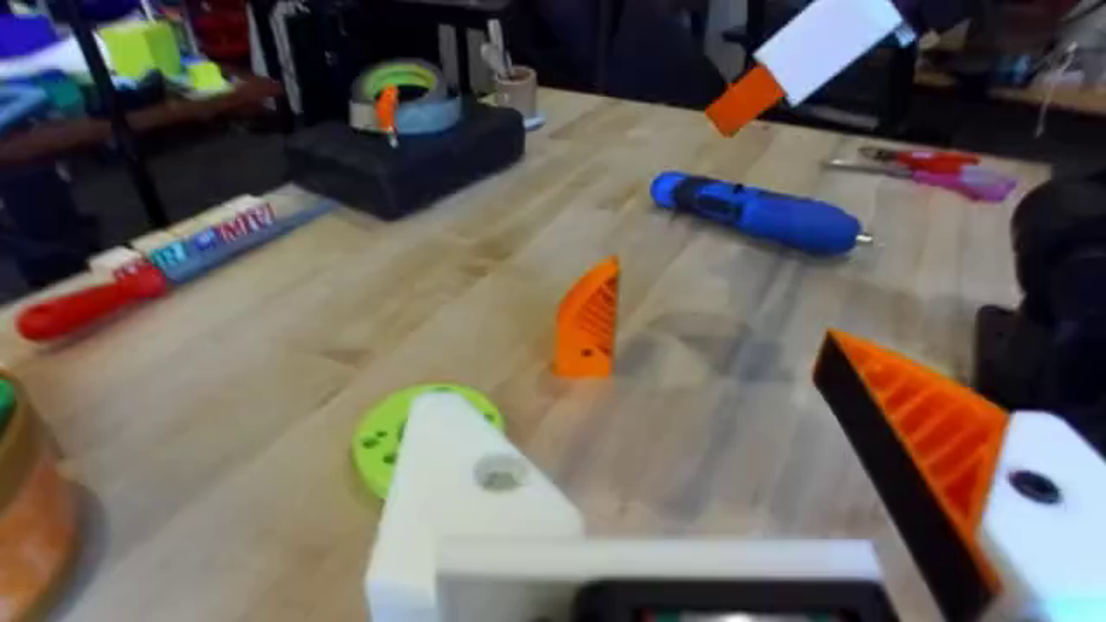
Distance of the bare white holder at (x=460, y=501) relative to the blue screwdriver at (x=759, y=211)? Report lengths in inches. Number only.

21.8

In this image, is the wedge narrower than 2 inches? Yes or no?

Yes

